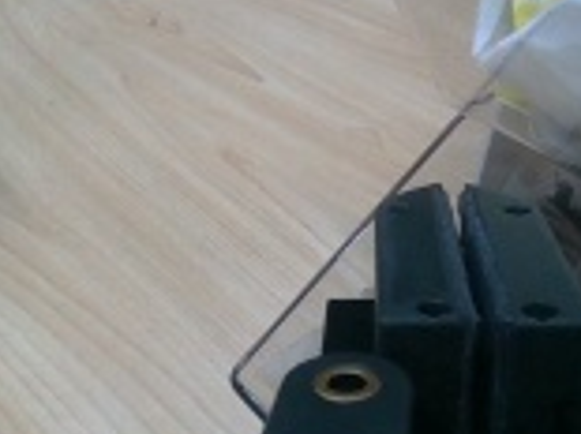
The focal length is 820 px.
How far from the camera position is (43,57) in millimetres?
469

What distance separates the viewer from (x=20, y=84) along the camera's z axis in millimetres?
450

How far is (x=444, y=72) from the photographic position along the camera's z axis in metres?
0.18

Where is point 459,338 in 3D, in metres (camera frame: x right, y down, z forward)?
(0.017, 0.012, 0.078)

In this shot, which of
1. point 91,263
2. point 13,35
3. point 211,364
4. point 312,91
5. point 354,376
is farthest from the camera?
point 13,35

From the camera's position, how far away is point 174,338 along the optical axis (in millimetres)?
312

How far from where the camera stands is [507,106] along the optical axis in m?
0.17

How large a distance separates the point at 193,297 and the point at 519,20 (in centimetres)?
20.8

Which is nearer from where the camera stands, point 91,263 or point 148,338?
point 148,338

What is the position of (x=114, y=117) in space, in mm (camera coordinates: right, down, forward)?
(-87, -50, 422)

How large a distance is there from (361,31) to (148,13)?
0.430 ft

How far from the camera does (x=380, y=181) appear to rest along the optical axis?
14.75 inches

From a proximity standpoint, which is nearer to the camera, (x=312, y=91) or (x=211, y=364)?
(x=211, y=364)

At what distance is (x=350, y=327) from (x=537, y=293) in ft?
0.07

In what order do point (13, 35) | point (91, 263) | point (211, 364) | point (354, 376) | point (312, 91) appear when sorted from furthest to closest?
1. point (13, 35)
2. point (312, 91)
3. point (91, 263)
4. point (211, 364)
5. point (354, 376)

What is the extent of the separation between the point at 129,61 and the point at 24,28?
7.9 centimetres

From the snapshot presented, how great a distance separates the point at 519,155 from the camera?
0.753 ft

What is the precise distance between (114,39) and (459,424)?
0.44 m

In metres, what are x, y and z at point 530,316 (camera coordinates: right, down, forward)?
(0.024, 0.010, 0.080)

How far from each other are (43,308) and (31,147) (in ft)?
0.36

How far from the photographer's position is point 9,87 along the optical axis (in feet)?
1.47

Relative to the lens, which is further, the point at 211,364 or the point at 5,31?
the point at 5,31

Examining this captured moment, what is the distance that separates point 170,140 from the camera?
0.41m
